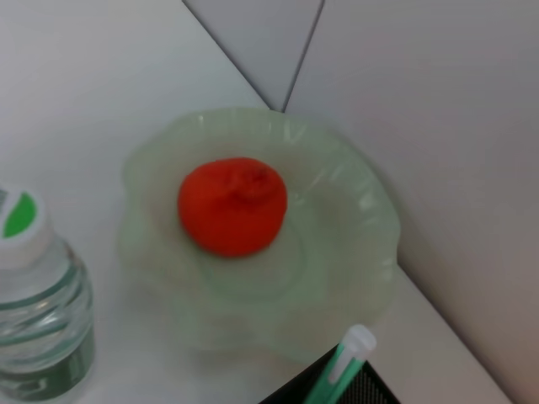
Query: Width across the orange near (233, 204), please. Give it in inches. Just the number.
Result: 3.3
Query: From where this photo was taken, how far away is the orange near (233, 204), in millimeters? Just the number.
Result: 376
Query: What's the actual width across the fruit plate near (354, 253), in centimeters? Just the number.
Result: 20.9
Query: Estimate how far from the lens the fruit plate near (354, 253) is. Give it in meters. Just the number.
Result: 0.418
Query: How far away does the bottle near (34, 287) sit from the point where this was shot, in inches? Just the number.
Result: 8.6
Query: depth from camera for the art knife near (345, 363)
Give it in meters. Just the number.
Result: 0.264
